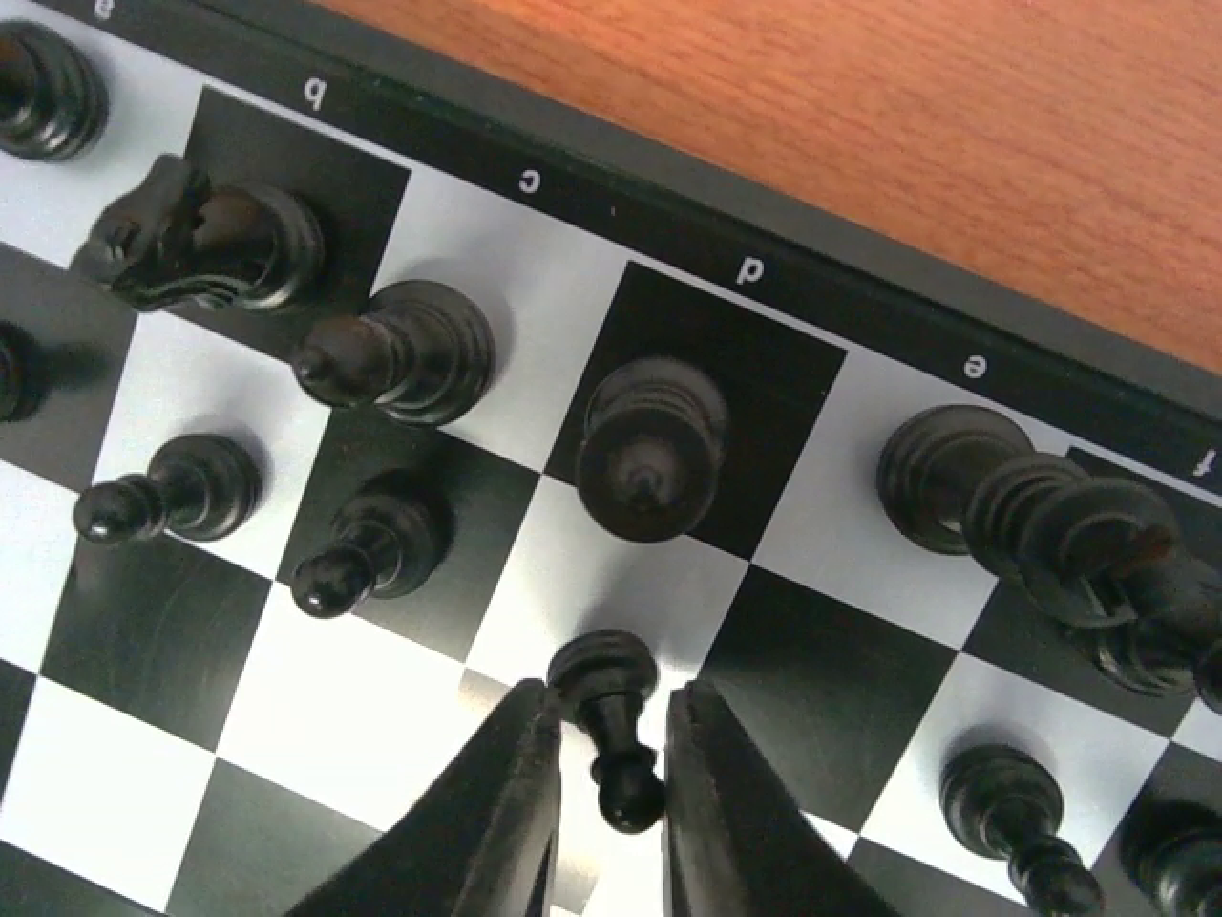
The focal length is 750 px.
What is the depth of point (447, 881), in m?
0.050
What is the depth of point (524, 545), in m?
0.107
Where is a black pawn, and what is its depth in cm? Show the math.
Position in the image: (604, 673)
Edge pixels: (586, 634), (660, 814)
Size in pixels = sqrt((660 - 586)^2 + (814 - 634)^2) = 195 px
Actual size ≈ 2.6 cm
Distance = focal length * actual size / size in pixels = 750 * 2.6 / 195 = 10.0 cm
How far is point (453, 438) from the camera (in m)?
0.105
